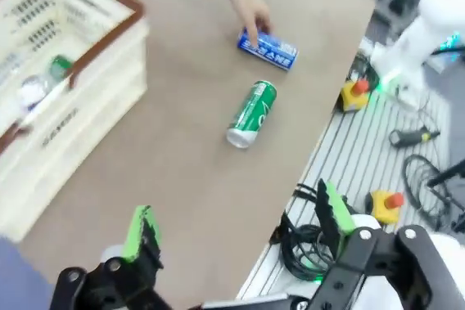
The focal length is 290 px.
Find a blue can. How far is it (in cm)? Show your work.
Position in the image: (268, 51)
Opposite edges: (240, 35), (295, 60)
Size in pixels = sqrt((295 - 240)**2 + (60 - 35)**2) = 60 px
Real size ~ 13.5 cm
Depth = focal length * real size / size in pixels = 290 * 13.5 / 60 = 65.2 cm
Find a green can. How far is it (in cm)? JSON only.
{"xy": [252, 114], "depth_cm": 53.3}
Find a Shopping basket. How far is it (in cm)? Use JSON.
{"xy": [106, 74], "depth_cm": 36.0}
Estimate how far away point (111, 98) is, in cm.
41.4
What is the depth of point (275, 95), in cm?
57.9
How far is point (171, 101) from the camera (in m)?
0.55
